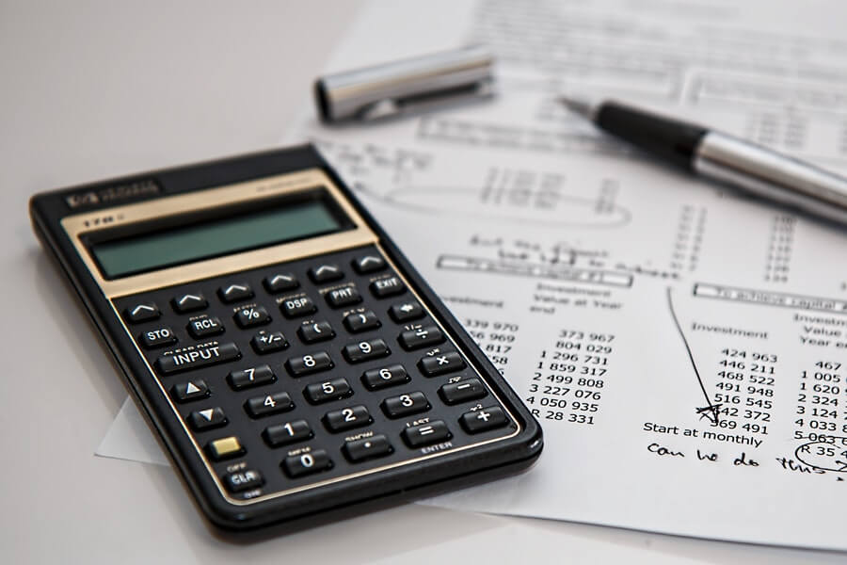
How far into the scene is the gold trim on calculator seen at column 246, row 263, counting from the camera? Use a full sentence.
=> The gold trim on calculator seen at column 246, row 263 appears at a camera distance of 16.3 in.
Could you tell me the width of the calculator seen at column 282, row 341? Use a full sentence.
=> The calculator seen at column 282, row 341 is roughly 3.2 in across.
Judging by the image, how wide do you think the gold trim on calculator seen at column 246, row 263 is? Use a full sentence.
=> Edge to edge, the gold trim on calculator seen at column 246, row 263 spans 2.9 in.
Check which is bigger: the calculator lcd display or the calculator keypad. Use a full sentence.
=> Of the calculator lcd display and the calculator keypad, the object with the longer maximum extent is the calculator keypad.
